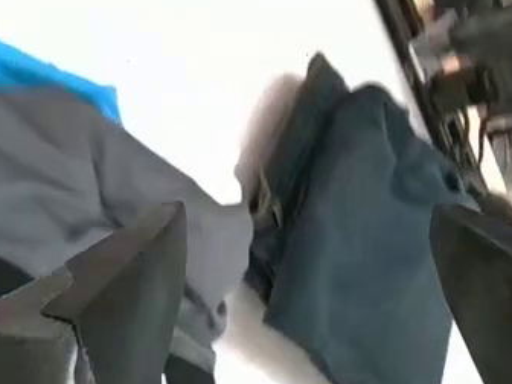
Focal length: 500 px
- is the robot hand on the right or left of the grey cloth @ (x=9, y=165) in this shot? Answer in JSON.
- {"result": "right"}
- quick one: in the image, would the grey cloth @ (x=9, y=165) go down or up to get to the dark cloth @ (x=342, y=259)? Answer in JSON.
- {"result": "down"}
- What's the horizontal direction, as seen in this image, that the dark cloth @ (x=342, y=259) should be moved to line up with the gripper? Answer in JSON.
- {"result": "left"}
